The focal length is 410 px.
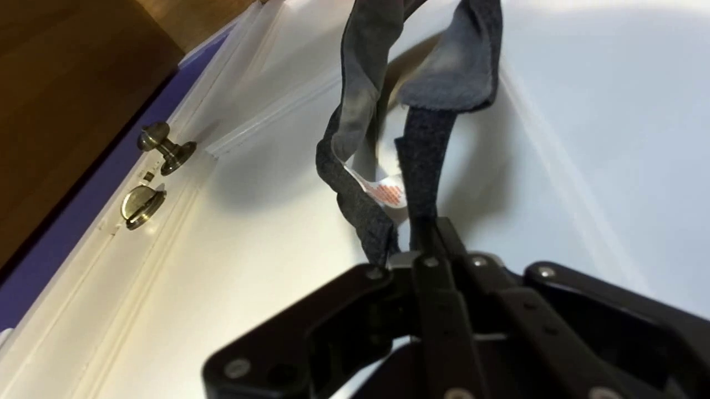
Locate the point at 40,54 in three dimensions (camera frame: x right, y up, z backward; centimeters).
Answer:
(-74.6, 34.9, -96.3)

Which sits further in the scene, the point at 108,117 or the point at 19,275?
the point at 108,117

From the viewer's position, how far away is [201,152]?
58.7 cm

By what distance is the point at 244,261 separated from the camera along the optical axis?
0.352 m

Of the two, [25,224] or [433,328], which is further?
[25,224]

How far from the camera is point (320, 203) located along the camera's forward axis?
0.348 m

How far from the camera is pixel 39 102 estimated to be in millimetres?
915

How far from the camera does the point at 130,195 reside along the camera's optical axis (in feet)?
1.748

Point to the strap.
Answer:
[425, 161]

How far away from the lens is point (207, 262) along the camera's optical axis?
15.20 inches

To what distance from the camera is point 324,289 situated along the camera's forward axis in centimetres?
11.3

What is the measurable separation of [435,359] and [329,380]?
36mm

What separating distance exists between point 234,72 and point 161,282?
56.1cm

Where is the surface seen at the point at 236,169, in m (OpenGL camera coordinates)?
(-0.150, 0.040, -0.512)

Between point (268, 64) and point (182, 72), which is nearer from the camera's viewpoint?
point (268, 64)

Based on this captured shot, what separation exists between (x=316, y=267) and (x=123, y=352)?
20.4cm

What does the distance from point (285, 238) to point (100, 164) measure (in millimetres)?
868

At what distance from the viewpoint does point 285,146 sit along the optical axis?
0.475 metres
